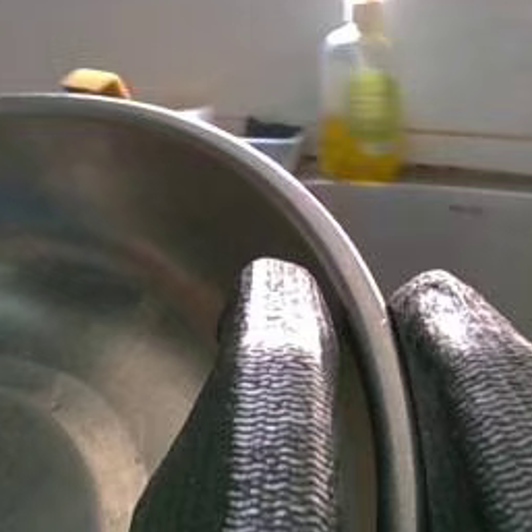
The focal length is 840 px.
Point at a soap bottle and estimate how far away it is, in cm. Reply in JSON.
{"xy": [359, 143], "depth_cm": 72.5}
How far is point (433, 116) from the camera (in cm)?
76.8
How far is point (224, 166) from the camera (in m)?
0.137
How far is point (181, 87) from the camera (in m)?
0.847
